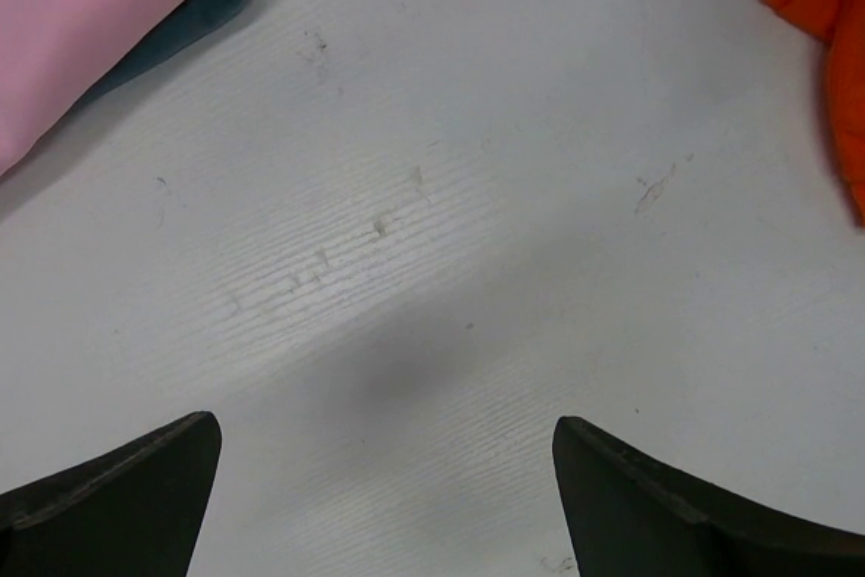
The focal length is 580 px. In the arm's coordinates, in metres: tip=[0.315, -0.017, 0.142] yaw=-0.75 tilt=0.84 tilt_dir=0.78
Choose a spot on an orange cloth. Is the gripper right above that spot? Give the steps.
Orange cloth: pixel (848, 25)
Spot straight below the gripper: (383, 384)
Gap right in the picture ≈ 0.202 m
Gap up in the picture ≈ 0.159 m
Picture right, in the arm's axes = (cos(yaw), sin(yaw)) = (cos(-0.75), sin(-0.75)) = (0.732, -0.682)
Picture up, in the arm's axes = (-sin(yaw), cos(yaw)) = (0.682, 0.732)
Move = gap right × picture right + gap up × picture up = 0.202 × (0.732, -0.682) + 0.159 × (0.682, 0.732) = (0.256, -0.021) m
New position = tip + move = (0.315, -0.017) + (0.256, -0.021) = (0.571, -0.038) m
Length of the move = √(0.256² + (-0.021)²) = 0.257 m
Lined up (within 0.02 m)? 0.257 ≥ 0.02, so no
